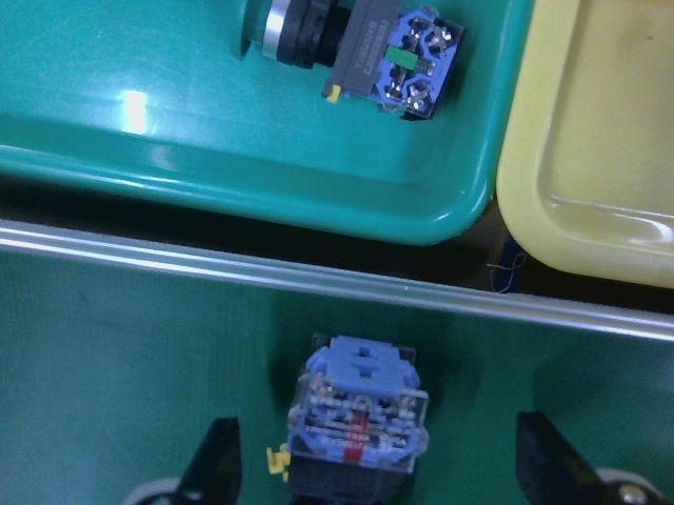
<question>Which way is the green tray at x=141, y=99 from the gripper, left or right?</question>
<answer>left</answer>
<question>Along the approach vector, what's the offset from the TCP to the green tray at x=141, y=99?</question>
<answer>0.055 m</answer>
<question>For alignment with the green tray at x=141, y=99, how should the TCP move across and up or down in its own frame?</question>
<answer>0.094 m to the left and 0.116 m up</answer>
